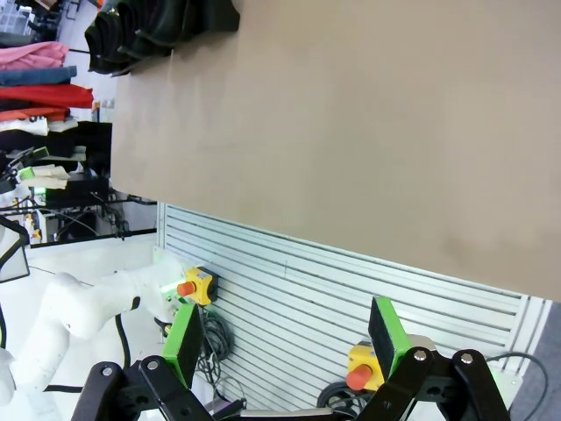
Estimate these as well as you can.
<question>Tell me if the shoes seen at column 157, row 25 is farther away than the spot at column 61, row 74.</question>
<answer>No.</answer>
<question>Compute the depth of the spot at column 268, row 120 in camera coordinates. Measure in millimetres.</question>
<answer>That's 503 millimetres.</answer>
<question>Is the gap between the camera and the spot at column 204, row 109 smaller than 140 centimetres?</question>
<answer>Yes.</answer>
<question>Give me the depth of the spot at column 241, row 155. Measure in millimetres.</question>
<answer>548 millimetres.</answer>
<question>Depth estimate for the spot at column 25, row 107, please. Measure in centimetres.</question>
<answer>Roughly 132 centimetres.</answer>
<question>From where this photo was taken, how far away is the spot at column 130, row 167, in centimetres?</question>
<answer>Roughly 81 centimetres from the viewpoint.</answer>
